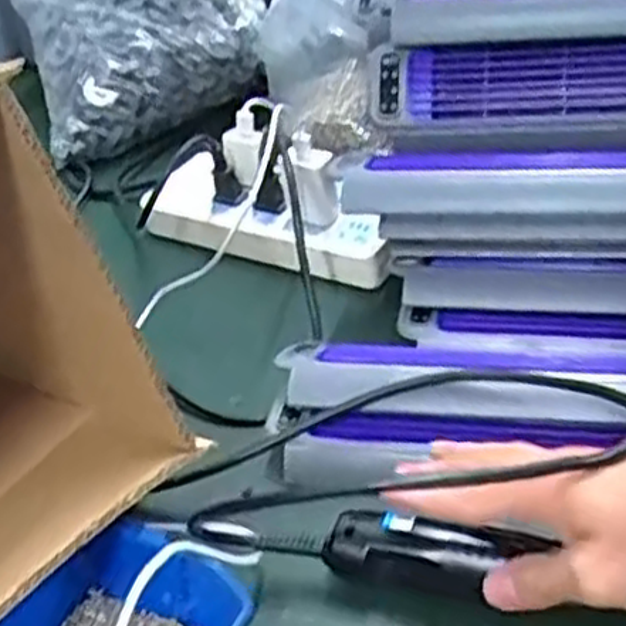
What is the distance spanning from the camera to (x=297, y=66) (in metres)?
0.88

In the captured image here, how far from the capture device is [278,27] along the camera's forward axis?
0.87 metres

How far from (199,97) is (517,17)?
40.9cm

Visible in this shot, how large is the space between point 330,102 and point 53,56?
0.915 feet

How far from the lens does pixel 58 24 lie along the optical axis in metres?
0.92

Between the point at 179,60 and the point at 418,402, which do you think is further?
the point at 179,60

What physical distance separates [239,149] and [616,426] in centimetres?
41.0

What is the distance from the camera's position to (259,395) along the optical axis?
0.73 meters

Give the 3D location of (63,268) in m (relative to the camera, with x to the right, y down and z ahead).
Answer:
(-0.119, -0.021, 0.455)

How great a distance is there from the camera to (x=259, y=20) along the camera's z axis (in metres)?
0.89

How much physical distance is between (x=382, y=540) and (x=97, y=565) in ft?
0.52

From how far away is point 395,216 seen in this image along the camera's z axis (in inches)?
24.40

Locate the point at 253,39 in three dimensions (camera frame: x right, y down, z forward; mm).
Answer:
(-55, -255, 888)

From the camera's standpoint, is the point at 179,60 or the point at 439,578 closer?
the point at 439,578

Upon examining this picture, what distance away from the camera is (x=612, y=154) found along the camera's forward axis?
60.1 cm

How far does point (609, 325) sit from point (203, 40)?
1.621 feet

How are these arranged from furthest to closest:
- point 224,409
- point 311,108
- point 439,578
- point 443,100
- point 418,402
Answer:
point 311,108
point 224,409
point 443,100
point 418,402
point 439,578

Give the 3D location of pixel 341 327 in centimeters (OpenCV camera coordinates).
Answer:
(2.2, 1.1, 72.3)

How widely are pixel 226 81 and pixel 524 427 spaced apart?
51.1 cm

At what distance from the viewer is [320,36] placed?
0.93 metres

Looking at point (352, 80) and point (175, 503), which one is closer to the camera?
point (175, 503)

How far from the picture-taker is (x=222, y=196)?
787 mm

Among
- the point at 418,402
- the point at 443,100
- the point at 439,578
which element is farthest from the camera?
the point at 443,100
